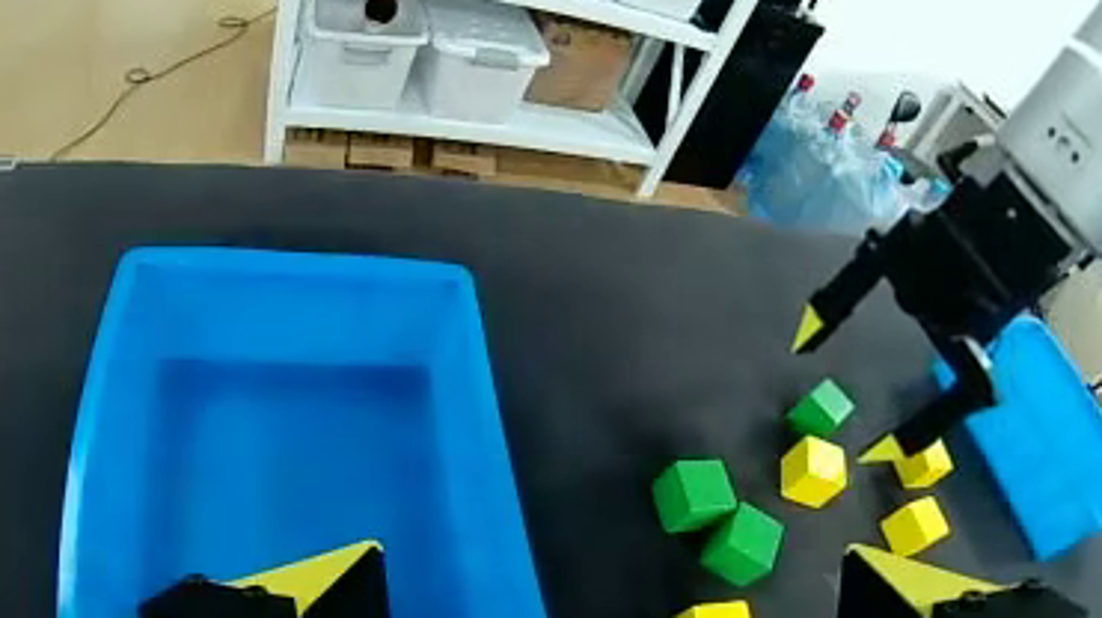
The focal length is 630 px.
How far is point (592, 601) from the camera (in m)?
0.28
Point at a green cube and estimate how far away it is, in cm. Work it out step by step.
Location: (690, 491)
Endpoints: (657, 505), (728, 482)
Span in pixels = √((728 − 657)² + (505 − 482)²) = 75 px
Real span ≈ 3.9 cm
Distance = focal length × real span / span in pixels = 630 × 3.9 / 75 = 32.8 cm
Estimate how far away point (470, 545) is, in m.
0.25
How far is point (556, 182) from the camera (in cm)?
172.5
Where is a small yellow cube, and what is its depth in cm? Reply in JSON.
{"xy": [916, 527], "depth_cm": 35.9}
